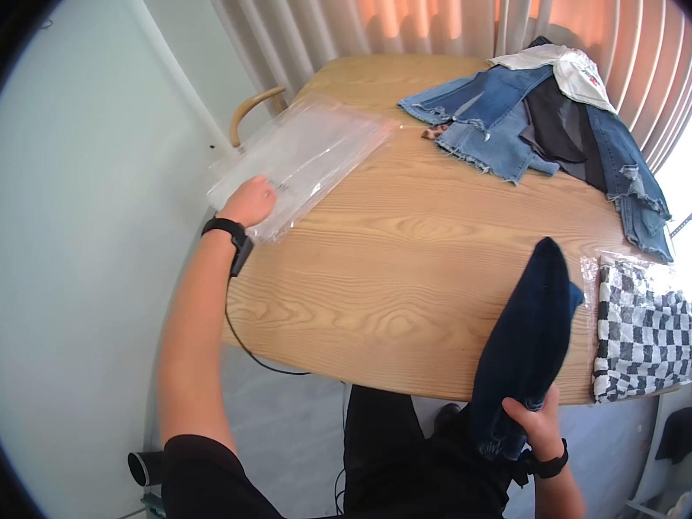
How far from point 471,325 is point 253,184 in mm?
433

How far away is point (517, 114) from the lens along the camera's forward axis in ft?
1.665

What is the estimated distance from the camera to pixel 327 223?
0.496 metres

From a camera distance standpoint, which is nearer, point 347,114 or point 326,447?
point 347,114

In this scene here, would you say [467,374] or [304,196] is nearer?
[467,374]

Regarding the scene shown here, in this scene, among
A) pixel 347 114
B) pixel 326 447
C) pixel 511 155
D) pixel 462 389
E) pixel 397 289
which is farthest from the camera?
pixel 326 447

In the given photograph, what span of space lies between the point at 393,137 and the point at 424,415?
973 millimetres

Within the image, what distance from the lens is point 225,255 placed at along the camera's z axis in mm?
332

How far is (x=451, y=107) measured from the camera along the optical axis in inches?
22.56

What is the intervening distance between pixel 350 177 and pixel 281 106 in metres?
0.880

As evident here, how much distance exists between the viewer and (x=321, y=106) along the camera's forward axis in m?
0.720

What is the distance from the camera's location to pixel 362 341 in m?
0.395

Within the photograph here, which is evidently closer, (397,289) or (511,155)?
(397,289)

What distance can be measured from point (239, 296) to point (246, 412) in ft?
3.166

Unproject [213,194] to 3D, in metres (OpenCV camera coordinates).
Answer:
(-0.348, -0.171, 0.620)

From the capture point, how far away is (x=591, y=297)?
0.313 m

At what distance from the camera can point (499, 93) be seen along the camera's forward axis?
1.778 feet

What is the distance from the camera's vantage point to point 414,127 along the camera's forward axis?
0.592 meters

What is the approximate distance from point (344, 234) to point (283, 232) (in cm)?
12.2

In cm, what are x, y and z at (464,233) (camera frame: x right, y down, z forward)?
(20.6, -4.7, 43.2)

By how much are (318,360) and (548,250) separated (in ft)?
1.166

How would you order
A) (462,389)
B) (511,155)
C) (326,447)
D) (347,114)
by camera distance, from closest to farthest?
1. (462,389)
2. (511,155)
3. (347,114)
4. (326,447)

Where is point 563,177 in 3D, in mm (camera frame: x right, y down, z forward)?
(478, -192, 424)
